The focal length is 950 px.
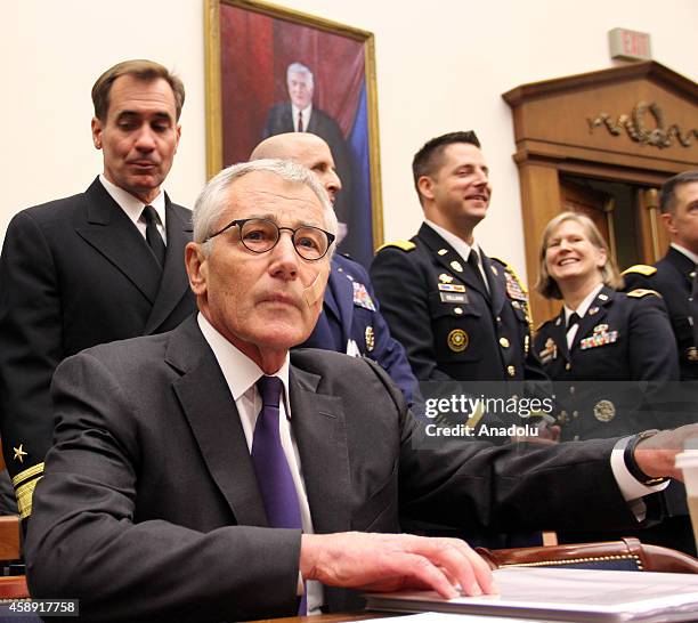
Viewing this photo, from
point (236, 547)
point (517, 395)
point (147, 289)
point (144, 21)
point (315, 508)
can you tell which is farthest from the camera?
point (144, 21)

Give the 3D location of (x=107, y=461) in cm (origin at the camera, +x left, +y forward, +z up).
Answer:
(33, 129, -21)

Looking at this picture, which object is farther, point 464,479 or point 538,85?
point 538,85

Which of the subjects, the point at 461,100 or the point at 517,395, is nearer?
the point at 517,395

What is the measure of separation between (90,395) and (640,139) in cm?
584

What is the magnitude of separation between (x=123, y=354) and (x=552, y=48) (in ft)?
17.3

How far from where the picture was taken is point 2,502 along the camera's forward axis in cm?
295

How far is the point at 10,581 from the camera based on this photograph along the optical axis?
148cm

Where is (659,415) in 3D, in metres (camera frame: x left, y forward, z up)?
(-0.63, 1.91, -0.21)

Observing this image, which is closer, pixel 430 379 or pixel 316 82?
pixel 430 379

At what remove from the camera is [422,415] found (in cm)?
195

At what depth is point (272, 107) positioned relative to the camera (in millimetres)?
4883

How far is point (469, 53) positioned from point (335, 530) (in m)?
4.84

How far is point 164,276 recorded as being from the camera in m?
2.28

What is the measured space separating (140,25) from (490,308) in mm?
2343

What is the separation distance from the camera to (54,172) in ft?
13.5

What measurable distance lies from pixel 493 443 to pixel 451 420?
36 cm

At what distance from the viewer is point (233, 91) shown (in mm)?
4750

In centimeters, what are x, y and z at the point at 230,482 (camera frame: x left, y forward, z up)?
(17, 137, -25)

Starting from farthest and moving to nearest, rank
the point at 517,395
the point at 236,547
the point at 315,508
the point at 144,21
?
the point at 144,21 → the point at 517,395 → the point at 315,508 → the point at 236,547

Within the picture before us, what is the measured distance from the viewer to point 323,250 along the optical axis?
1.60 m

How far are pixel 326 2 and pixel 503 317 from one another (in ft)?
8.77

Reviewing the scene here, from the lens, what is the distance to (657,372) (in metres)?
3.31
